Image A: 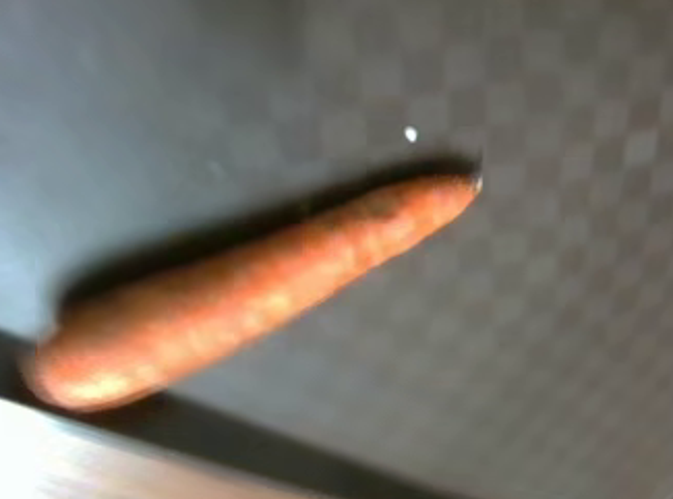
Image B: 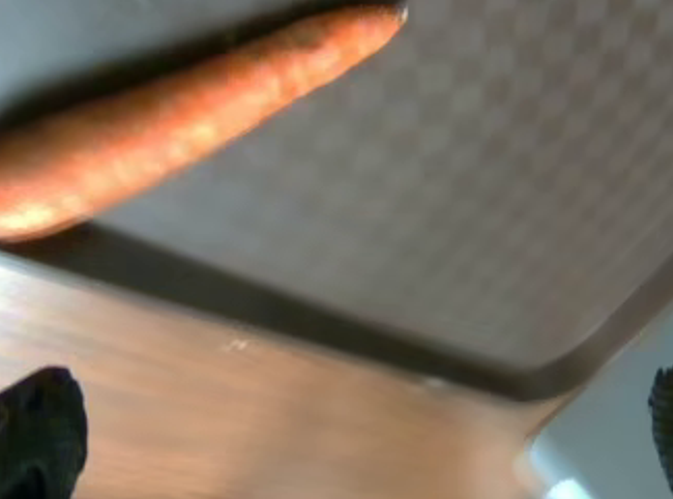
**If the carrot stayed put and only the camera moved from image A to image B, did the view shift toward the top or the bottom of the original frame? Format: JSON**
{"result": "the bottom"}

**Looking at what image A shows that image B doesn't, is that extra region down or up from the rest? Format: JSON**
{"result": "up"}

